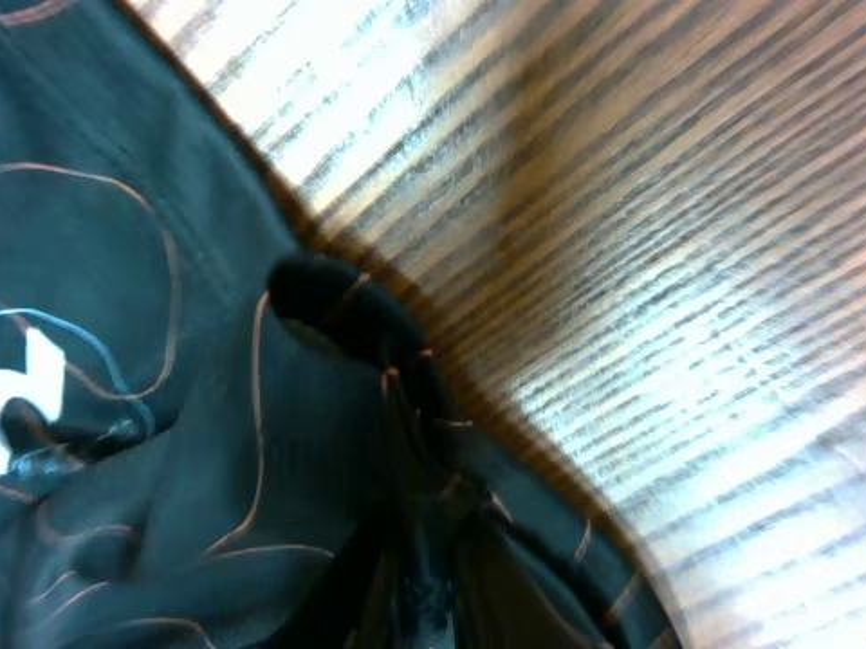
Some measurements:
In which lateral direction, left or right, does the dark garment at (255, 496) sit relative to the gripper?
Left
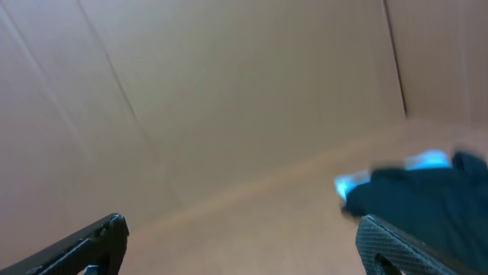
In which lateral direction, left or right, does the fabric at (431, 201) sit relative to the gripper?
Right
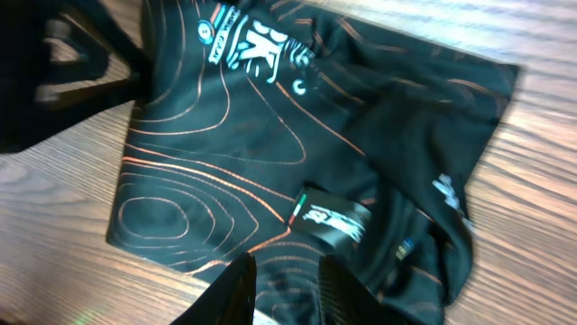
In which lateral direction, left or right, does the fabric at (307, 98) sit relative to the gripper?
Right
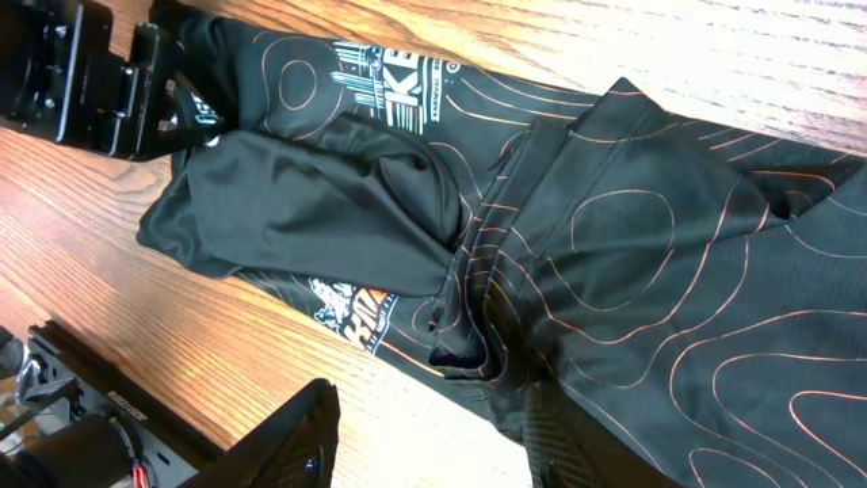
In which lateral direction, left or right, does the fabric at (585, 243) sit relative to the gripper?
Right
